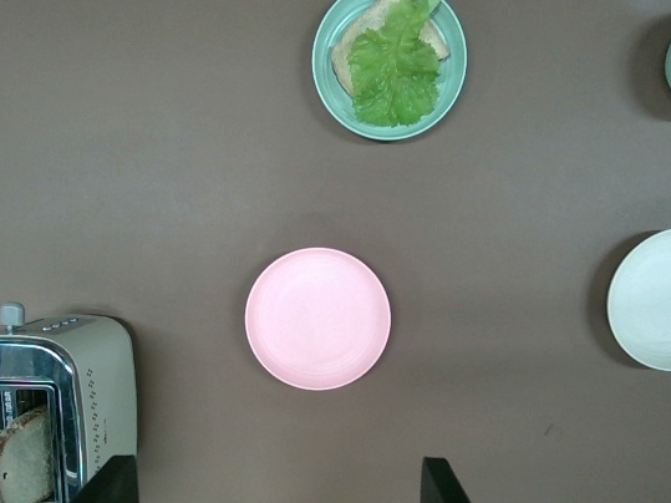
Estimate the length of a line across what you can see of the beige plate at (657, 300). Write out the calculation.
Real size ≈ 18.4 cm
Edge pixels: (655, 233), (655, 369)
Size in the image = 369 - 233 = 136 px
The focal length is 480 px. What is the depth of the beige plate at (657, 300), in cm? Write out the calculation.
Distance = focal length × real size / size in the image = 480 × 18.4 / 136 = 64.9 cm
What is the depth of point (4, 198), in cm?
66.2
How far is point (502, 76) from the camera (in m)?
0.629
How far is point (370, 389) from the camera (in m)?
0.692
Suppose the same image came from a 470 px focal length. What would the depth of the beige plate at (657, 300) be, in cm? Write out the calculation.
Distance = focal length × real size / size in the image = 470 × 18.4 / 136 = 63.6 cm
